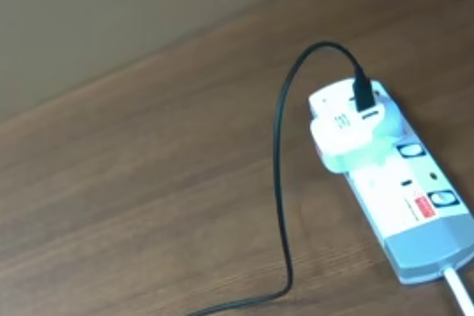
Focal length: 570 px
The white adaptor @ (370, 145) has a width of 2.7 in.
